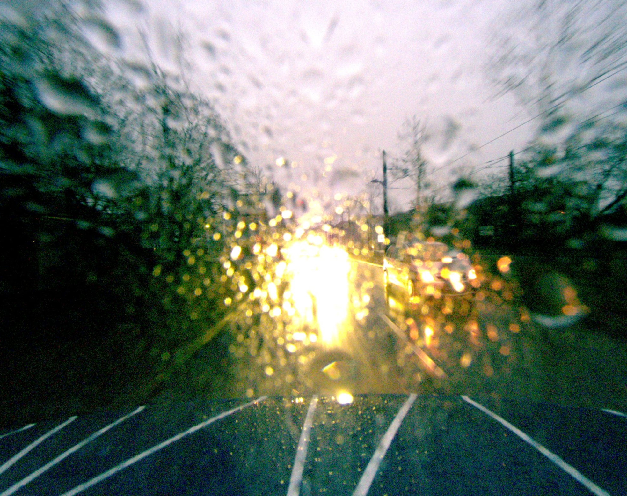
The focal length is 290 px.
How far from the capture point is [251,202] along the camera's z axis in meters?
20.2

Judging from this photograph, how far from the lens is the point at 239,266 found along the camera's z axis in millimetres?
21897

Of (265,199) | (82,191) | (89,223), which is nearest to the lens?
(82,191)

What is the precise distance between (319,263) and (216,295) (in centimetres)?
994

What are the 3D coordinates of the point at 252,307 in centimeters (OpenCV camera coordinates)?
(-173, 169, 824)

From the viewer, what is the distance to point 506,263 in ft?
66.8

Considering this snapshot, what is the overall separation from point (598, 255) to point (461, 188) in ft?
39.8

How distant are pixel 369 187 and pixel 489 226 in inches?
930

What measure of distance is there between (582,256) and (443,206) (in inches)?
574

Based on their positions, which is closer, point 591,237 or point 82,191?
point 82,191

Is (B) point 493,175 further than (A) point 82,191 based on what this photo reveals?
Yes

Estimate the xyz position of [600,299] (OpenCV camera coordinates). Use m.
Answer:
(7.27, 1.30, 7.28)

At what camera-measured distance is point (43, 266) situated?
17.9ft

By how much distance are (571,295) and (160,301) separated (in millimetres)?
10905

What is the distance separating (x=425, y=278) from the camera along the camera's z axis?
8.07 m

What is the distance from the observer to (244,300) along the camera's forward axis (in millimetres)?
8413

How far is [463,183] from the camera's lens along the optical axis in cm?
2821

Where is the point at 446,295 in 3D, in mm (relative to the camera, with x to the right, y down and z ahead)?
(3606, 1276, 7842)

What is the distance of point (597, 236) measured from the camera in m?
27.9

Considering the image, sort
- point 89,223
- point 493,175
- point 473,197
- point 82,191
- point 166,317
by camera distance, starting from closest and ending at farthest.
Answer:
point 166,317
point 82,191
point 89,223
point 473,197
point 493,175

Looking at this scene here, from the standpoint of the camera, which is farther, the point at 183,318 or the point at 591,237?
the point at 591,237

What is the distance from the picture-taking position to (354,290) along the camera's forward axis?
1061 centimetres

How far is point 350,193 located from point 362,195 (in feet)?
4.71
